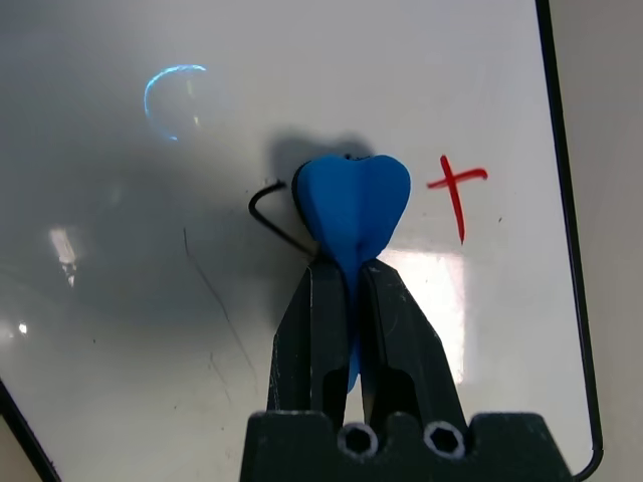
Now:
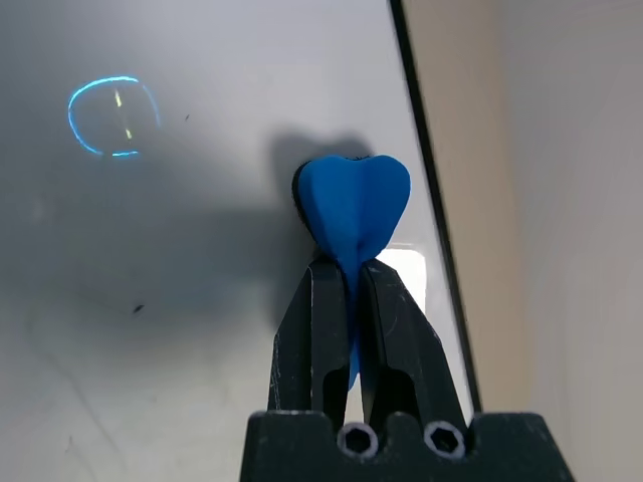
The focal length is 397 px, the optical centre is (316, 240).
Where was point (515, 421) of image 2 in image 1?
on the gripper
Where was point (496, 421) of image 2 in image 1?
on the gripper
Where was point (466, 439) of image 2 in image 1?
on the gripper
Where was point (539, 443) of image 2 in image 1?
on the gripper
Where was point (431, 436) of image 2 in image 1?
on the gripper
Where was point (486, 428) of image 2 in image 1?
on the gripper
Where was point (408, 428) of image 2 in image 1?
on the gripper
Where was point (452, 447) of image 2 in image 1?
on the gripper
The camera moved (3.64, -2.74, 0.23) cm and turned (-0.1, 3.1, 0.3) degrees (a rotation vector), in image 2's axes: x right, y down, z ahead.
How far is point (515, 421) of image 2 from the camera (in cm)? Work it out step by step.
In image 1: it moves with the camera, so can't triangulate
Depth by eye ≈ 6.5 cm
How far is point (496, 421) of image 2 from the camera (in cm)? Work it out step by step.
In image 1: it moves with the camera, so can't triangulate
Depth by eye ≈ 6.4 cm
